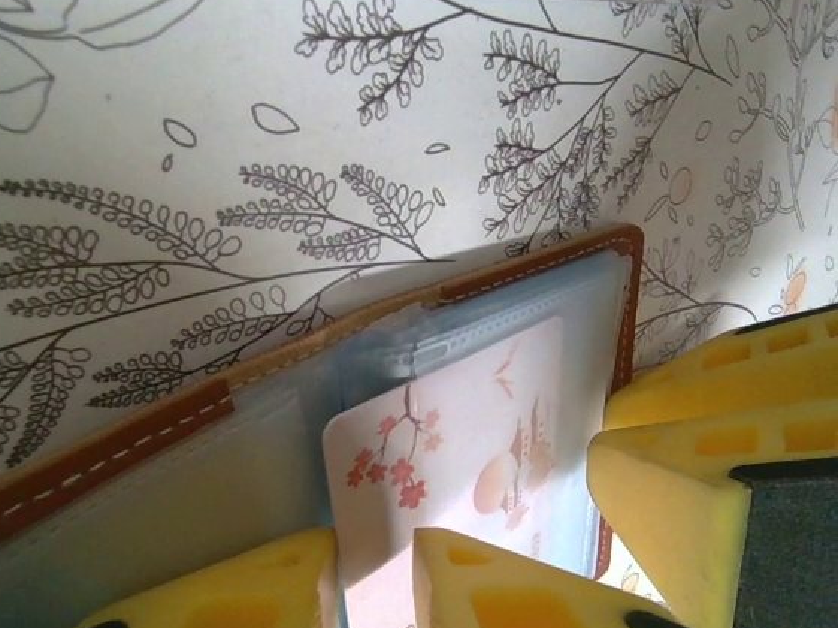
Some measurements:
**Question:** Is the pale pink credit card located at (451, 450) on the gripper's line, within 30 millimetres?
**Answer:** Yep.

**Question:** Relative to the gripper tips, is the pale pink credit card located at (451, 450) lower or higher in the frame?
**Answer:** Higher.

